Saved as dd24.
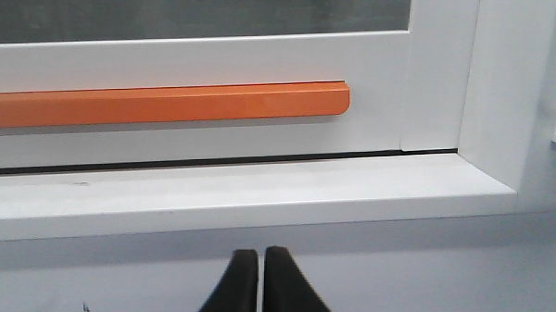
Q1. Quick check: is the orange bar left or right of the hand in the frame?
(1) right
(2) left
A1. (2) left

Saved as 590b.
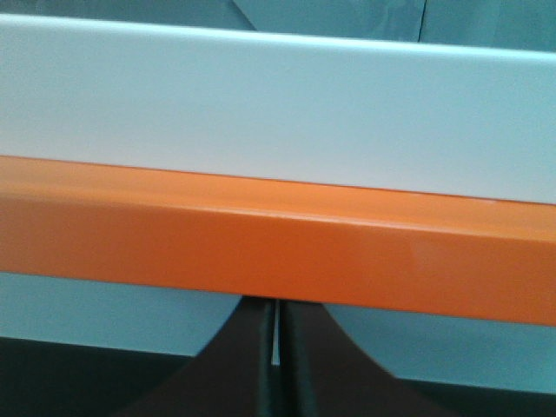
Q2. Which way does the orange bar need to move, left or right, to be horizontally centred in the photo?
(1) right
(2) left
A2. (2) left

